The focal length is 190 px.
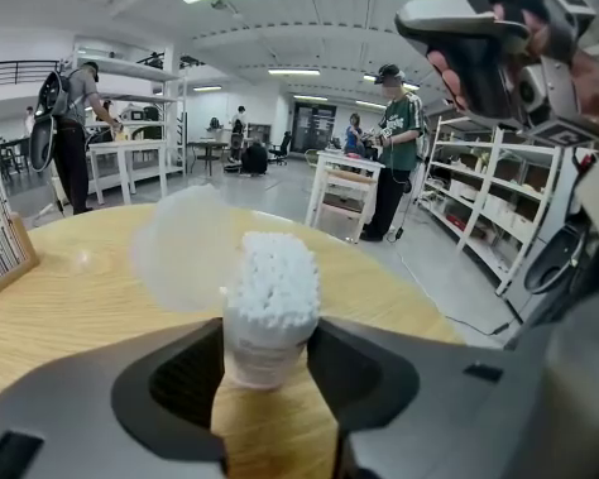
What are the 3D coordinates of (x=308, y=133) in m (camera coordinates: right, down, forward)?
(0.352, -2.985, 4.980)

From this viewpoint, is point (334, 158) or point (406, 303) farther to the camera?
point (334, 158)

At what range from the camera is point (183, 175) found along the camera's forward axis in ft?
9.897

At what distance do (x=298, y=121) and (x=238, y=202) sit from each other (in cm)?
390.8

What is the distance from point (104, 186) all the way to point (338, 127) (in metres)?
5.575

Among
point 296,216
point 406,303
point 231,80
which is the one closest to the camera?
point 406,303

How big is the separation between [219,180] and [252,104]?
302.5 centimetres

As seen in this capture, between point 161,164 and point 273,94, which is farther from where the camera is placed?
point 273,94

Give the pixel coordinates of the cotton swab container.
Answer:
[269, 295]

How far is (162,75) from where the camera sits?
1.891 meters

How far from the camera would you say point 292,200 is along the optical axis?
2.829 metres

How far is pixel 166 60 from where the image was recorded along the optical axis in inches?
81.85

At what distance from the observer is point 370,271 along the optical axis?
0.247m

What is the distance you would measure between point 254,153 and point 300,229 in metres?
3.734

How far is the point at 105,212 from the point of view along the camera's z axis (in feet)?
0.694

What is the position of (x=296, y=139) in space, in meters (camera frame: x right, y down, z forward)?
(-0.015, -2.816, 5.006)

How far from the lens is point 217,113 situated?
14.620 feet

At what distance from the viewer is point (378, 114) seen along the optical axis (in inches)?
196.96
